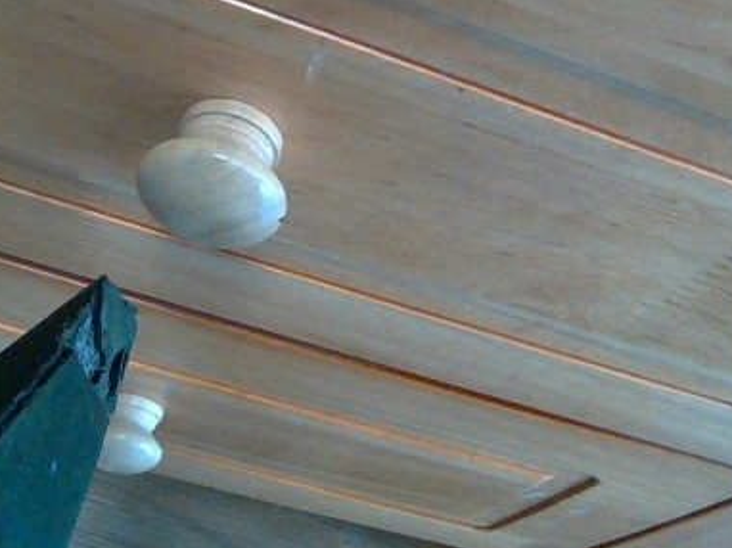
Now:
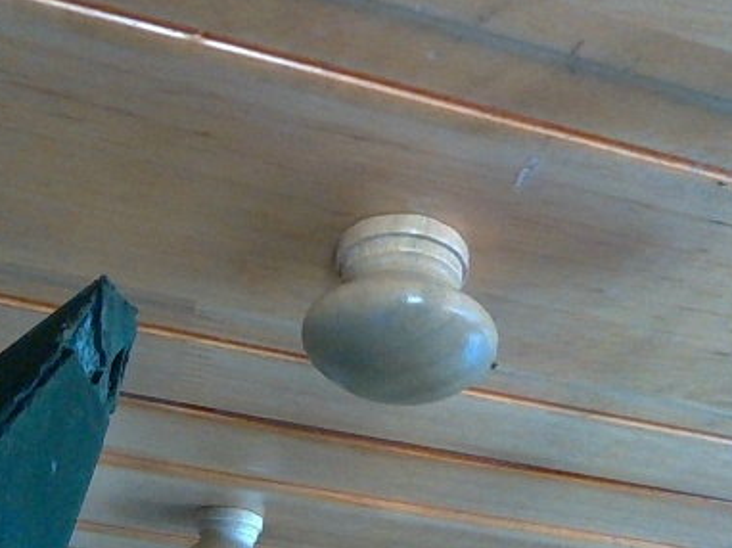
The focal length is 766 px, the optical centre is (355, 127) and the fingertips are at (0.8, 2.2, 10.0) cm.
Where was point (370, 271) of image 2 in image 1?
[191, 135]
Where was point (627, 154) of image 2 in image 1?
[385, 58]
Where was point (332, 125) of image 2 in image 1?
[162, 17]
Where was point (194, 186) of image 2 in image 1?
[67, 64]
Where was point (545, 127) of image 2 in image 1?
[320, 30]
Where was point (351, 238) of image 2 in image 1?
[187, 115]
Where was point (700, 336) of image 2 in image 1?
[481, 234]
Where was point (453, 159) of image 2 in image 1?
[255, 53]
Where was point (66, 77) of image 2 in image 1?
out of view
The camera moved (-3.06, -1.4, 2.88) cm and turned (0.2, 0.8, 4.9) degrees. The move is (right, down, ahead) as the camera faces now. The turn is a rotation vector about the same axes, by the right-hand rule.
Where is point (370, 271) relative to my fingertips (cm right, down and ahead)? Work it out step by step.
In image 1: (191, 135)
Lens distortion: small
With the camera's turn undone = (191, 135) rotated by (-0.2, -0.8, -4.9) degrees = (181, 152)
Shift in x = 181 - 370 = -189 px
Pixels from centre = 181 - 355 = -174 px
Depth = (focal length × move right - pixels from centre × move ahead) / shift = (766 × (-3.06) - (-174) × 2.88) / (-189) = (-2343.96 - (-501.12)) / (-189) = -1842.84 / (-189) = 9.8 cm
Right of the camera = (x - centre x) × depth / focal length = (370 - 355) × 9.8 / 766 = 0.2 cm
Down from the camera = (y - centre y) × depth / focal length = (271 - 127) × 9.8 / 766 = 1.8 cm
From the fingertips = (right, down, depth) - fingertips = (0.2, 1.8, 9.8) - (0.8, 2.2, 10.0) = (-0.6, -0.4, -0.2) cm
Between the fingers? yes
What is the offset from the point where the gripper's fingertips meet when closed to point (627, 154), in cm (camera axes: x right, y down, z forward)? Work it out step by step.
In image 1: (385, 58)
Lens distortion: small
With the camera's turn undone = (385, 58) rotated by (-0.2, -0.8, -4.9) degrees = (368, 59)
Shift in x = 368 - 627 = -259 px
Pixels from centre = 368 - 355 = 13 px
Depth = (focal length × move right - pixels from centre × move ahead) / shift = (766 × (-3.06) - 13 × 2.88) / (-259) = (-2343.96 - 37.44) / (-259) = -2381.4 / (-259) = 9.2 cm
Right of the camera = (x - centre x) × depth / focal length = (627 - 355) × 9.2 / 766 = 3.3 cm
Down from the camera = (y - centre y) × depth / focal length = (154 - 127) × 9.2 / 766 = 0.3 cm
From the fingertips = (right, down, depth) - fingertips = (3.3, 0.3, 9.2) - (0.8, 2.2, 10.0) = (2.5, -1.9, -0.8) cm
Between the fingers? no
